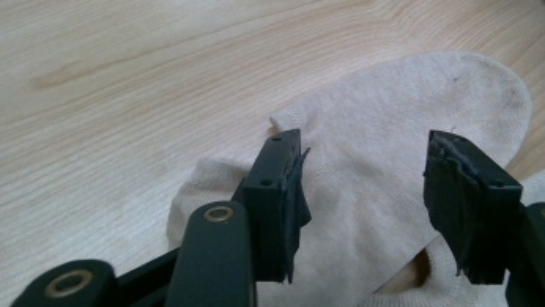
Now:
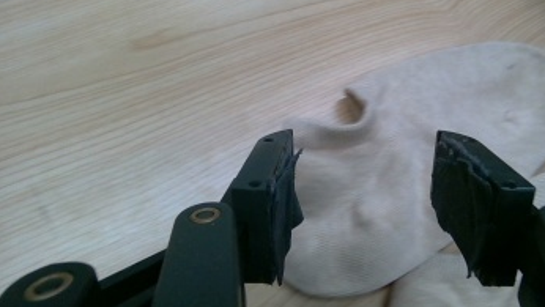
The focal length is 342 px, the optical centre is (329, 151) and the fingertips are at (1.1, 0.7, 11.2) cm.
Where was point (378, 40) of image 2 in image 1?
[313, 58]
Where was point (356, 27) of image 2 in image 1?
[288, 45]
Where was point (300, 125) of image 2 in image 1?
[213, 165]
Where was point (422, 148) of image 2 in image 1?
[354, 179]
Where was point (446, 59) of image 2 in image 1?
[386, 74]
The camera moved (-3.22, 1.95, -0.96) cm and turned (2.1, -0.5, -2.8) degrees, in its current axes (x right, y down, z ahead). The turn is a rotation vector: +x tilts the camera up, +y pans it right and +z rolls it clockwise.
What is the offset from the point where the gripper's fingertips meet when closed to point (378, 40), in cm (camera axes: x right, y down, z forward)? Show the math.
In image 1: (313, 58)
Lens distortion: small
With the camera's turn undone = (313, 58) rotated by (-2.1, 0.5, 2.8) degrees = (320, 71)
Disparity in x = 320 − 378 = -58 px
Pixels from centre = 320 − 329 = -9 px
Depth = (focal length × move right − pixels from centre × move ahead) / disparity = (342 × (-3.22) − (-9) × (-0.96)) / (-58) = (-1101.24 − 8.64) / (-58) = -1109.88 / (-58) = 19.1 cm
Right of the camera = (x − centre x) × depth / focal length = (378 − 329) × 19.1 / 342 = 2.7 cm
Down from the camera = (y − centre y) × depth / focal length = (40 − 151) × 19.1 / 342 = -6.2 cm
From the fingertips = (right, down, depth) − fingertips = (2.7, -6.2, 19.1) − (1.1, 0.7, 11.2) = (1.6, -6.9, 7.9) cm
Between the fingers? no
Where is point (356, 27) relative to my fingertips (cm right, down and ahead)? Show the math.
In image 1: (288, 45)
Lens distortion: small
With the camera's turn undone = (288, 45) rotated by (-2.1, 0.5, 2.8) degrees = (296, 57)
Disparity in x = 296 − 356 = -60 px
Pixels from centre = 296 − 329 = -33 px
Depth = (focal length × move right − pixels from centre × move ahead) / disparity = (342 × (-3.22) − (-33) × (-0.96)) / (-60) = (-1101.24 − 31.68) / (-60) = -1132.92 / (-60) = 18.9 cm
Right of the camera = (x − centre x) × depth / focal length = (356 − 329) × 18.9 / 342 = 1.5 cm
Down from the camera = (y − centre y) × depth / focal length = (27 − 151) × 18.9 / 342 = -6.9 cm
From the fingertips = (right, down, depth) − fingertips = (1.5, -6.9, 18.9) − (1.1, 0.7, 11.2) = (0.4, -7.6, 7.7) cm
Between the fingers? no
